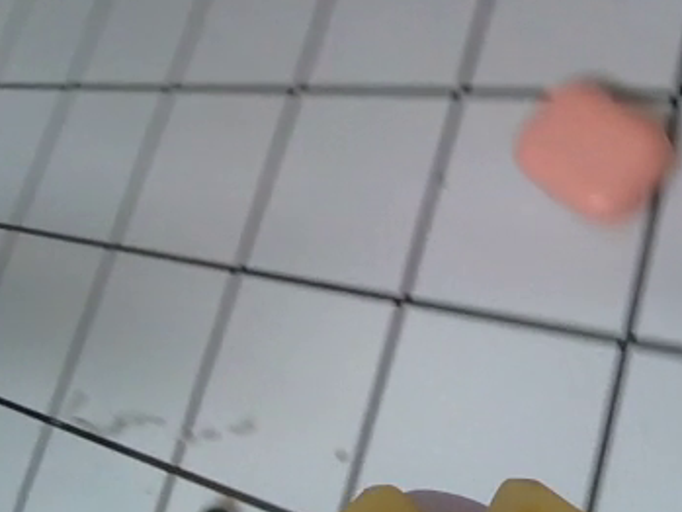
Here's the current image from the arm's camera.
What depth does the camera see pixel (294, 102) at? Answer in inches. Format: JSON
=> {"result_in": 16.2}
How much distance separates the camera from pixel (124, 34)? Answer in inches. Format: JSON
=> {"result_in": 20.6}
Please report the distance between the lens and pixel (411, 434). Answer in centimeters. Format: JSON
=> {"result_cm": 31.2}
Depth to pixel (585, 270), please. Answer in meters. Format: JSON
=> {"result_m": 0.291}
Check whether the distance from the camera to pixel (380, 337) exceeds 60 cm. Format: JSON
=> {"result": false}
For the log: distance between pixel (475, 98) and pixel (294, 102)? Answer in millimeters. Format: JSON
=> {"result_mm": 108}
